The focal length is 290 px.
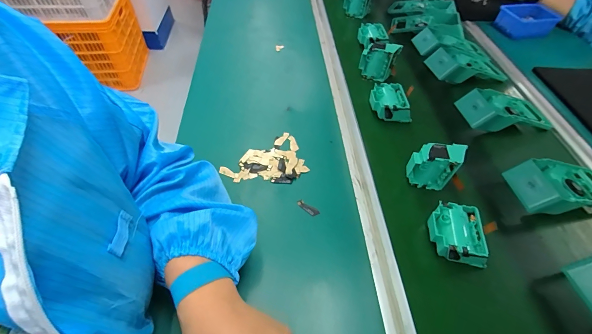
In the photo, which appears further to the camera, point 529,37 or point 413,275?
point 529,37

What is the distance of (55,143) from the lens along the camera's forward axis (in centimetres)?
21.2

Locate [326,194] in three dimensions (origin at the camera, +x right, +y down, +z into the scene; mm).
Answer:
(49, 43, 465)

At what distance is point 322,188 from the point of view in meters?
0.47

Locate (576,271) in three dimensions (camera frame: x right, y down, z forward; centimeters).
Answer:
(36.5, 13.6, 37.9)

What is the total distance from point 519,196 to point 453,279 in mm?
178

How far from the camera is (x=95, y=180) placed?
23.9 cm

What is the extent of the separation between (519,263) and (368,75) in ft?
1.49

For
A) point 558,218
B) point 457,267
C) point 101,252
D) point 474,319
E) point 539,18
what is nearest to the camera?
point 101,252

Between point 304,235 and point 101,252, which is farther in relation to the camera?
point 304,235

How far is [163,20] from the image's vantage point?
2.03 meters

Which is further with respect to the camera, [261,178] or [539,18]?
[539,18]

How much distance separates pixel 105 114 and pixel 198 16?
2.50 meters

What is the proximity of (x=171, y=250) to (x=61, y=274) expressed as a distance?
0.10m

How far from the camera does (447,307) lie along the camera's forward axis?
15.18 inches

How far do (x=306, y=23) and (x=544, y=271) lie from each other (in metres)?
0.76

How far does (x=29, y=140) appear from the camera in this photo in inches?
7.74

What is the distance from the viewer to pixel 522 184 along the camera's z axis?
0.46 m

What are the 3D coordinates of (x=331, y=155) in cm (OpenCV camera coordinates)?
(6.4, -2.1, 52.1)

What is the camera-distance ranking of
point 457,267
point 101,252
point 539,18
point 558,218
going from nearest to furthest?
point 101,252 → point 457,267 → point 558,218 → point 539,18

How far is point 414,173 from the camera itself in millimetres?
467

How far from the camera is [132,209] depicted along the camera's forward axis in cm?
27.3

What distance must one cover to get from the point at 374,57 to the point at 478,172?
31.5 cm
